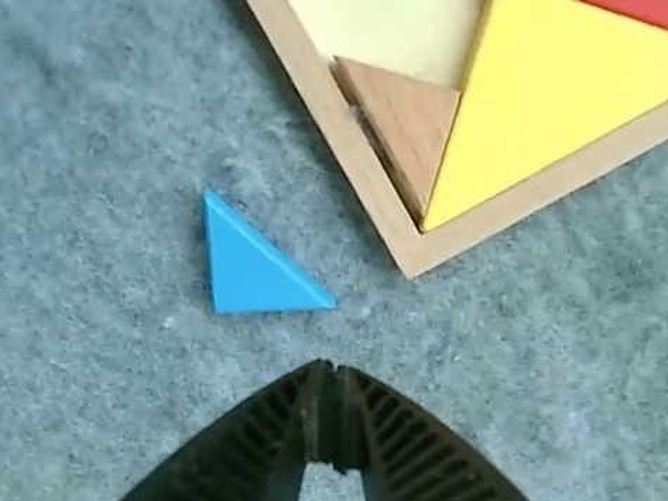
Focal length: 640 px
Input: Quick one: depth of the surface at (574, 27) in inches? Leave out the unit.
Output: 6.2
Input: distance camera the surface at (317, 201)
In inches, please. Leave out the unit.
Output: 7.1
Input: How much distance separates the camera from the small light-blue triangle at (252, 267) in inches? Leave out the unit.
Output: 6.9
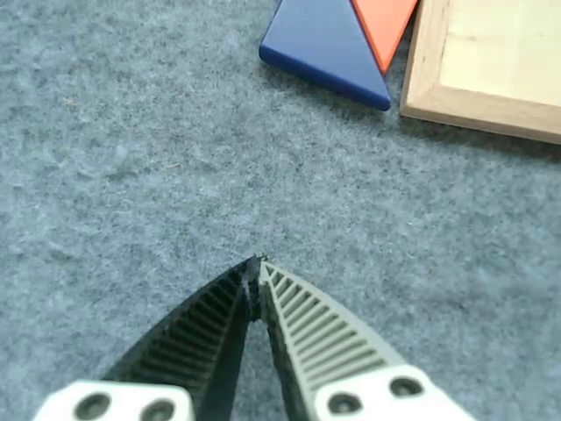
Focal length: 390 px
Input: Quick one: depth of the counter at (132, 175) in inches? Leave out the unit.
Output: 5.3
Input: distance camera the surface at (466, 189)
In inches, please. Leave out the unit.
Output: 5.2
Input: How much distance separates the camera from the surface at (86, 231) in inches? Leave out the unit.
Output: 5.2
